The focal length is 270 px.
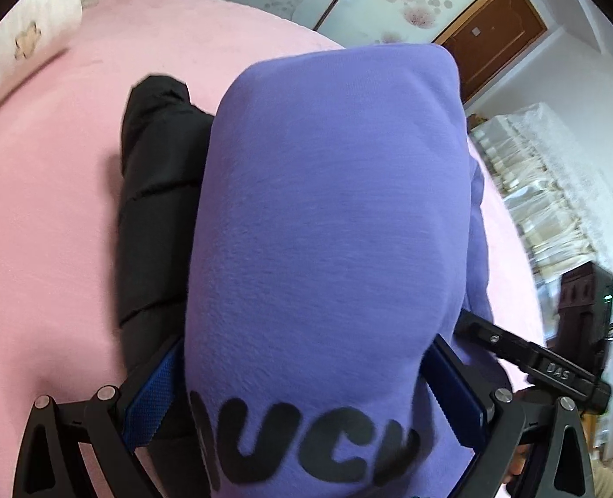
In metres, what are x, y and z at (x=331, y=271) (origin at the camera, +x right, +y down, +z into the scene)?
(0.008, 0.007, 0.088)

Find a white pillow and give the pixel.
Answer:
[19, 46]

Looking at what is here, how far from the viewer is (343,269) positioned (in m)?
0.089

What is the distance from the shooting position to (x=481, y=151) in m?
1.373

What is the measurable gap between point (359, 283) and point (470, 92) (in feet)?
10.362

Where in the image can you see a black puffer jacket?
(155, 208)

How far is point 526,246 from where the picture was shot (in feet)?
3.288

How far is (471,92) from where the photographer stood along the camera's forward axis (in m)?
2.118

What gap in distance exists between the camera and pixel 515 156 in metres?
1.210

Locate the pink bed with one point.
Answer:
(41, 181)

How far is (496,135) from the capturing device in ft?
4.412

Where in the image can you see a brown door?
(496, 29)

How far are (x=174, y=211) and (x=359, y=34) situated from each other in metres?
1.938

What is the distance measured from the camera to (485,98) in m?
1.941

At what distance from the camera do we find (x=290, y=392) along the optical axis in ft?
0.264

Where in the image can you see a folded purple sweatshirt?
(329, 208)

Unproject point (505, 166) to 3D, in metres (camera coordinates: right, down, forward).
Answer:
(1.180, -0.499, 1.229)
